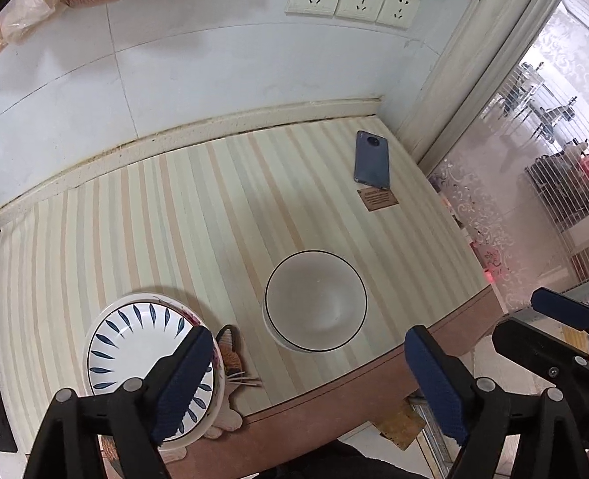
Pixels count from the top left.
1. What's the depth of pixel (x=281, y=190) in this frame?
approx. 47.2 centimetres
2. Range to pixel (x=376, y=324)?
approx. 39.1 centimetres
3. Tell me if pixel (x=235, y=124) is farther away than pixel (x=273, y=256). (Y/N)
Y
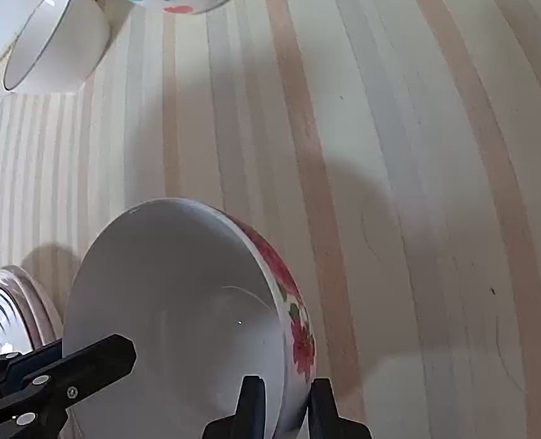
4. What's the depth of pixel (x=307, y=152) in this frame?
approx. 18.7 centimetres
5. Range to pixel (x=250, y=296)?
approx. 16.6 centimetres
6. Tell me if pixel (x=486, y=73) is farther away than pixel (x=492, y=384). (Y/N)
Y
